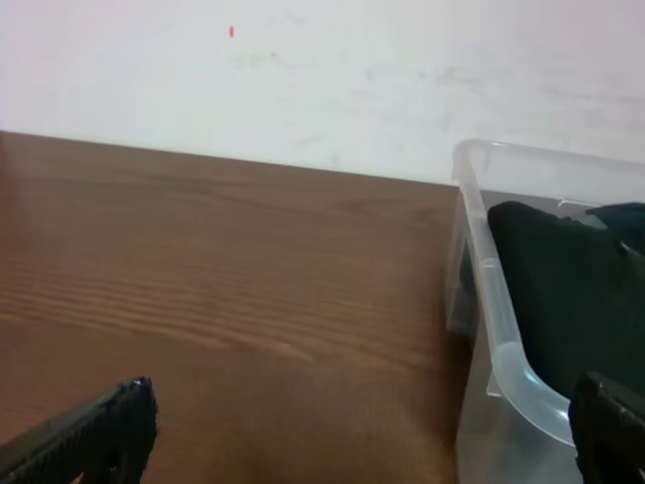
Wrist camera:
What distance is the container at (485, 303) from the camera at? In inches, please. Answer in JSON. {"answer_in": 6.9}
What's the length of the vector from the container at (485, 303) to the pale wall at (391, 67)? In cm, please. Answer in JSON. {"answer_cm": 43.6}
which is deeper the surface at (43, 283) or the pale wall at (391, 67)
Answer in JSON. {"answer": "pale wall at (391, 67)"}
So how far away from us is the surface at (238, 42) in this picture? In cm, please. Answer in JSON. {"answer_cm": 55.0}
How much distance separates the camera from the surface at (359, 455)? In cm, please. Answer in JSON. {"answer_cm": 26.0}
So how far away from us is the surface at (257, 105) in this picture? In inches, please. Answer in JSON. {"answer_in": 23.1}
